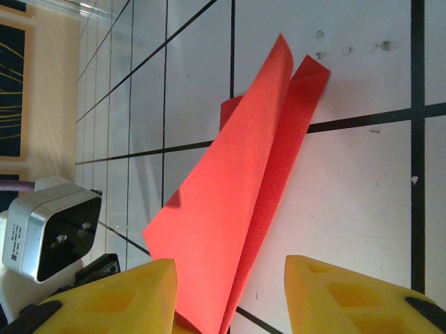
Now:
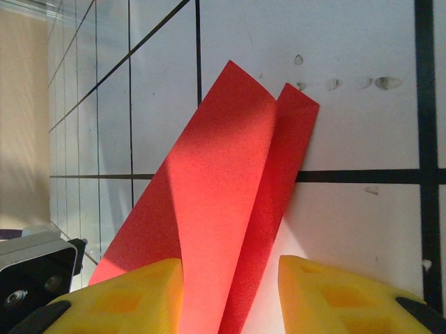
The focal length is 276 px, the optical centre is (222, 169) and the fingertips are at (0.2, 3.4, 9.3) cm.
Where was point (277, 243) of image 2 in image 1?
[290, 184]
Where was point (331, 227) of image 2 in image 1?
[338, 164]
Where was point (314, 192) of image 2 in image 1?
[323, 138]
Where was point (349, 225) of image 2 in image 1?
[354, 160]
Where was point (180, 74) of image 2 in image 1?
[214, 56]
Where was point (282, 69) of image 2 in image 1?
[305, 43]
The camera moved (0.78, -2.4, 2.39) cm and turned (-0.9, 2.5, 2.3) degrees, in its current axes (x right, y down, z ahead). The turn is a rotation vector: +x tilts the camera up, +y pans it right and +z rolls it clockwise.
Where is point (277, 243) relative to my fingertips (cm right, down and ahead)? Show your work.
Match in image 1: (290, 184)
Lens distortion: small
Without the rotation = (290, 184) rotated by (0.9, -2.5, -2.3) degrees = (278, 177)
Shift in y = 177 - 243 = -66 px
Pixels from centre = 177 - 169 = 8 px
Depth = (focal length × move down - pixels from centre × move ahead) / shift = (276 × (-2.4) - 8 × 2.39) / (-66) = (-662.4 - 19.12) / (-66) = -681.52 / (-66) = 10.3 cm
Right of the camera = (x - centre x) × depth / focal length = (277 - 222) × 10.3 / 276 = 2.1 cm
Down from the camera = (y - centre y) × depth / focal length = (243 - 169) × 10.3 / 276 = 2.8 cm
Offset = (right, down, depth) - fingertips = (2.1, 2.8, 10.3) - (0.2, 3.4, 9.3) = (1.9, -0.6, 1.0) cm
Is that point where the fingertips would close? maybe
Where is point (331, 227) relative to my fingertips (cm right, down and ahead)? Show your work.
Match in image 1: (338, 164)
Lens distortion: small
Without the rotation = (338, 164) rotated by (0.9, -2.5, -2.3) degrees = (324, 155)
Shift in y = 155 - 227 = -72 px
Pixels from centre = 155 - 169 = -14 px
Depth = (focal length × move down - pixels from centre × move ahead) / shift = (276 × (-2.4) - (-14) × 2.39) / (-72) = (-662.4 - (-33.46)) / (-72) = -628.94 / (-72) = 8.7 cm
Right of the camera = (x - centre x) × depth / focal length = (331 - 222) × 8.7 / 276 = 3.4 cm
Down from the camera = (y - centre y) × depth / focal length = (227 - 169) × 8.7 / 276 = 1.8 cm
Offset = (right, down, depth) - fingertips = (3.4, 1.8, 8.7) - (0.2, 3.4, 9.3) = (3.2, -1.6, -0.6) cm
Is that point where the fingertips would close? maybe
